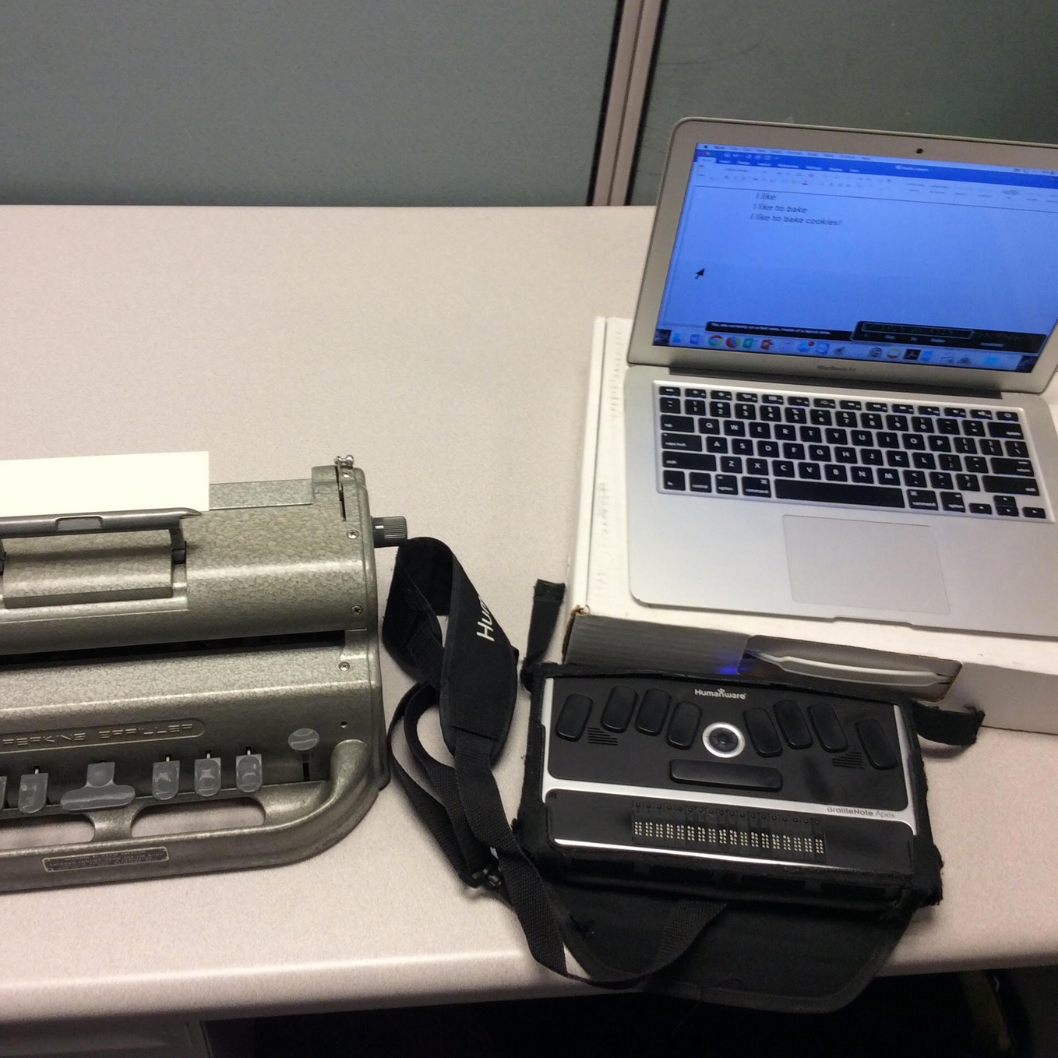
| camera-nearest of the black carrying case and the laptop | the black carrying case |
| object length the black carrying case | 33.8 centimeters |
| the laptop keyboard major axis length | 27.0 centimeters |
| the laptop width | 33.9 centimeters |
